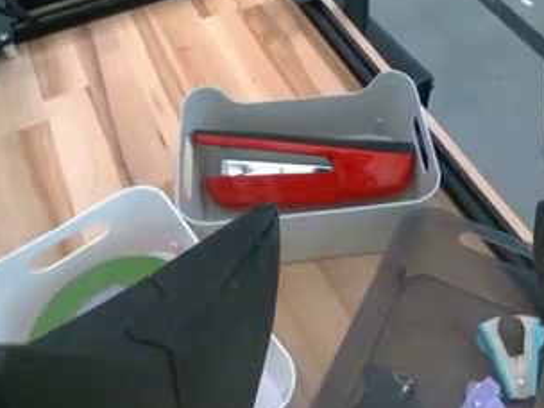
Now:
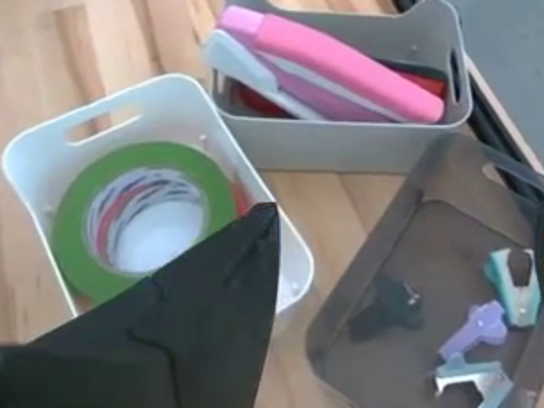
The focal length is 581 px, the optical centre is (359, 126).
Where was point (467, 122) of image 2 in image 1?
[441, 189]
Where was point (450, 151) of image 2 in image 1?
[425, 225]
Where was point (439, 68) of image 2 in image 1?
[405, 140]
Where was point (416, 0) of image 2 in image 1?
[375, 73]
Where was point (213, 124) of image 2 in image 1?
[182, 232]
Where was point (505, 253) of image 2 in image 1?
[495, 321]
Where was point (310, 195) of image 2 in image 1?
[290, 288]
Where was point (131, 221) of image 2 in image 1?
hidden
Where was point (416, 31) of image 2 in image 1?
[378, 104]
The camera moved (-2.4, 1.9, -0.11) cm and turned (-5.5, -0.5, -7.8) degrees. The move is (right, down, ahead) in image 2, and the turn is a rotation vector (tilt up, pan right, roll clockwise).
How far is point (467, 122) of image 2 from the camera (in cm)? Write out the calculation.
Match in image 1: (441, 189)
Lens distortion: small
Without the rotation = (441, 189) rotated by (5.5, 0.5, 7.8) degrees = (440, 144)
Disparity in x = 440 - 467 = -27 px
Pixels from centre = 440 - 359 = 81 px
Depth = (focal length * move right - pixels from centre * move ahead) / disparity = (581 * (-2.4) - 81 * (-0.11)) / (-27) = (-1394.4 - (-8.91)) / (-27) = -1385.49 / (-27) = 51.3 cm
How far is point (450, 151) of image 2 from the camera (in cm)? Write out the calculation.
Match in image 1: (425, 225)
Lens distortion: small
Without the rotation = (425, 225) rotated by (5.5, 0.5, 7.8) degrees = (419, 177)
Disparity in x = 419 - 450 = -31 px
Pixels from centre = 419 - 359 = 60 px
Depth = (focal length * move right - pixels from centre * move ahead) / disparity = (581 * (-2.4) - 60 * (-0.11)) / (-31) = (-1394.4 - (-6.6)) / (-31) = -1387.8 / (-31) = 44.8 cm
